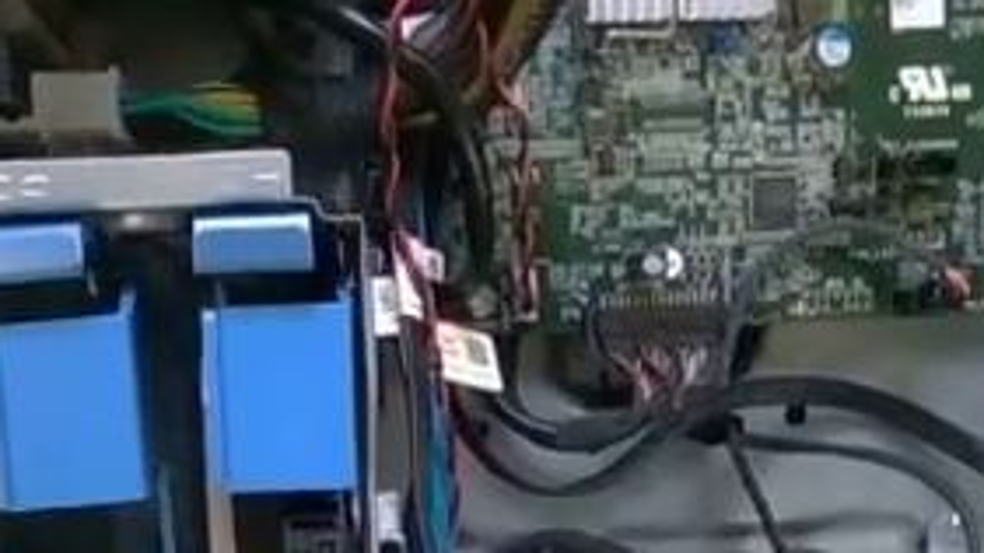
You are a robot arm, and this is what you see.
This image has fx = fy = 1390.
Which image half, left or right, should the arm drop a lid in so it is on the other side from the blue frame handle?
right
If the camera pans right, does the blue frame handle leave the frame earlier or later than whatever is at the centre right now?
earlier
